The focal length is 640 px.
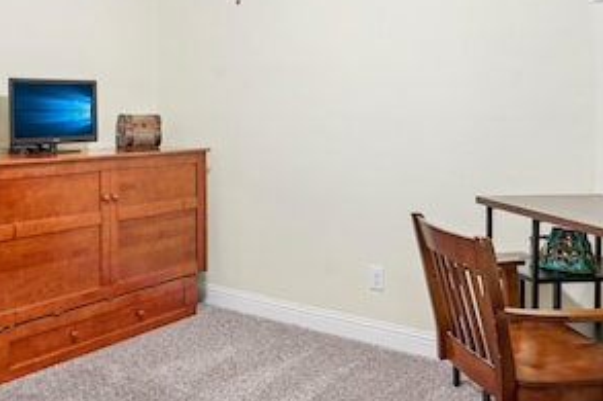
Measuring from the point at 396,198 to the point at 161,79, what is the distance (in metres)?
1.78

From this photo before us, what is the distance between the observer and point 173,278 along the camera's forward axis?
3647 millimetres

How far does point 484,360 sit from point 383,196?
1.60 meters

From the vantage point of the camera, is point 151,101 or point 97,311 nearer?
point 97,311

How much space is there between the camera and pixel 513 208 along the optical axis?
8.08 feet

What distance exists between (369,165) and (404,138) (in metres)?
0.24

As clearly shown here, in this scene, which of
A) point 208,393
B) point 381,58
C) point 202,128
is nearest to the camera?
point 208,393

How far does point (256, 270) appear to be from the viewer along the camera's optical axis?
12.7 feet

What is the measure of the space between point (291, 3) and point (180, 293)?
1775mm

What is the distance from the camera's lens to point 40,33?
132 inches

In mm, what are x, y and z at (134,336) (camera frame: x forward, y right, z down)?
(3396, -886, 706)

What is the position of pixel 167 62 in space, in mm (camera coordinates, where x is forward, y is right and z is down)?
(4077, -885, -909)

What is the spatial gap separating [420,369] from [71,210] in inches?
70.0

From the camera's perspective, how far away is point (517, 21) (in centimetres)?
295

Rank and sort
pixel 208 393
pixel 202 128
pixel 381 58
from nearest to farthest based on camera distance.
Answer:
1. pixel 208 393
2. pixel 381 58
3. pixel 202 128

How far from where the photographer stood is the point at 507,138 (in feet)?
10.0

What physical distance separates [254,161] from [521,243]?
1.50 m

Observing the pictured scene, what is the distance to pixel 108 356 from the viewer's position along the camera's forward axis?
3121mm

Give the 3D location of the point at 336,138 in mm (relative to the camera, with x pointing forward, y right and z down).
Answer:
(3487, 176, -340)

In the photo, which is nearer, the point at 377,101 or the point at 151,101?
the point at 377,101

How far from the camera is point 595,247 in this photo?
2.75 meters

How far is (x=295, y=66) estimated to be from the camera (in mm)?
3567
